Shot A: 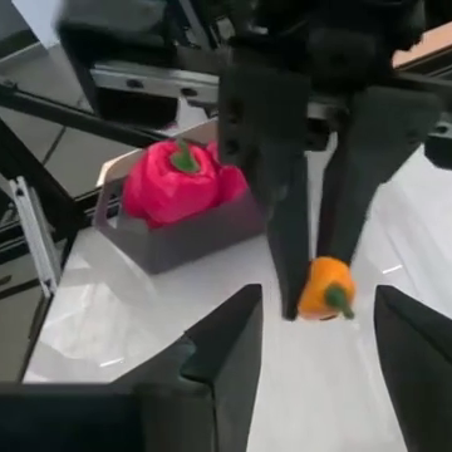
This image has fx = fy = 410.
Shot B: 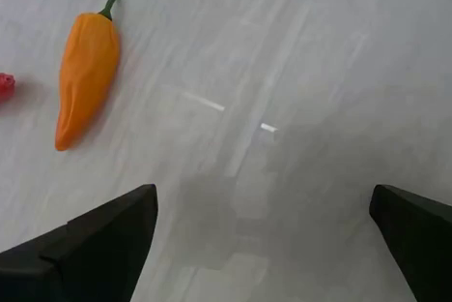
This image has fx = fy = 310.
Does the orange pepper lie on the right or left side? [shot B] left
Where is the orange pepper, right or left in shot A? right
